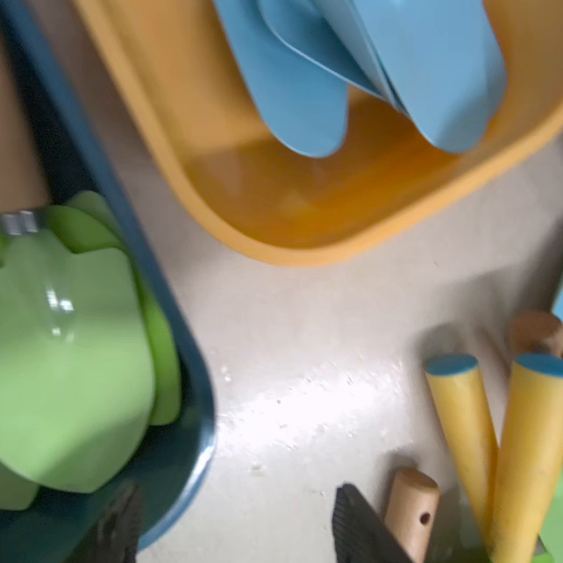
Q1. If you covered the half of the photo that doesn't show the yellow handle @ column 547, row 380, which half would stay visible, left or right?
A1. Right.

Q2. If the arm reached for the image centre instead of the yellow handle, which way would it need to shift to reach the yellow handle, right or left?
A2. Right.

